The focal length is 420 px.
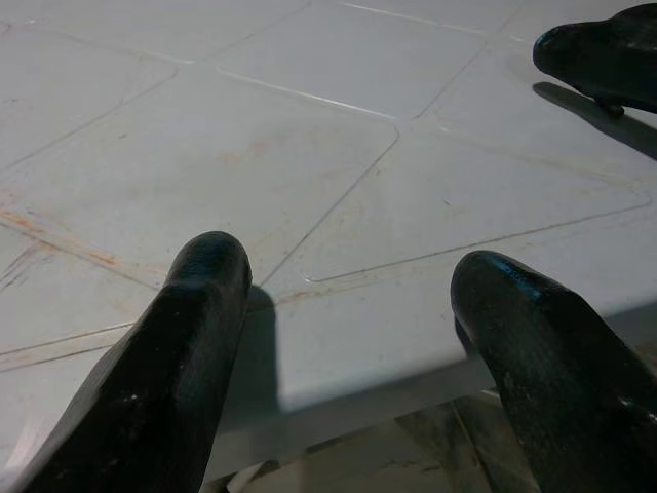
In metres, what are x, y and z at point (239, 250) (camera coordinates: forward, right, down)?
(0.101, -0.022, 0.000)

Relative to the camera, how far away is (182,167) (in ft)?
0.497

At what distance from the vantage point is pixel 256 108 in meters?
0.179

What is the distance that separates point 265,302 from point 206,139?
0.268 ft

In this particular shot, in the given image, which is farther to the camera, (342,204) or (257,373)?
(342,204)

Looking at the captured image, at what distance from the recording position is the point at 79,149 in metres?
0.158

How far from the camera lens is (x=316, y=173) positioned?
0.152m

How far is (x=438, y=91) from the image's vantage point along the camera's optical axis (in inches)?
7.62

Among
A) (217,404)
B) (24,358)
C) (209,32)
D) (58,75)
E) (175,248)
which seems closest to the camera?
(217,404)

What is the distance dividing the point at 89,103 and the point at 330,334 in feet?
0.498

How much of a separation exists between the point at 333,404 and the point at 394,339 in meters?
0.022

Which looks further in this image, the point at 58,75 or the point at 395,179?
the point at 58,75

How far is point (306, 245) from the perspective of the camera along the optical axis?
0.420 feet

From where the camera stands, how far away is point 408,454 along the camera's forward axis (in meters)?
0.844

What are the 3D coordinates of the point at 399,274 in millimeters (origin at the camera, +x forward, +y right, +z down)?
(121, 20, 7)

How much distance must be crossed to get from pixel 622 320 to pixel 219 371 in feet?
0.376

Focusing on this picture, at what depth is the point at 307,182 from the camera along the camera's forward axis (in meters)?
0.148

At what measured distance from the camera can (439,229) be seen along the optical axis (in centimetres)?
13.4

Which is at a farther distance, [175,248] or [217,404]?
[175,248]

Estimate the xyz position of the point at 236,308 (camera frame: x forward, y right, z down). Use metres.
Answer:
(0.091, -0.020, 0.013)

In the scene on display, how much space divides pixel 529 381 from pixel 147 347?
6.2 centimetres

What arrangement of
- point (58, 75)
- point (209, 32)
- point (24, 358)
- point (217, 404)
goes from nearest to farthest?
point (217, 404), point (24, 358), point (58, 75), point (209, 32)
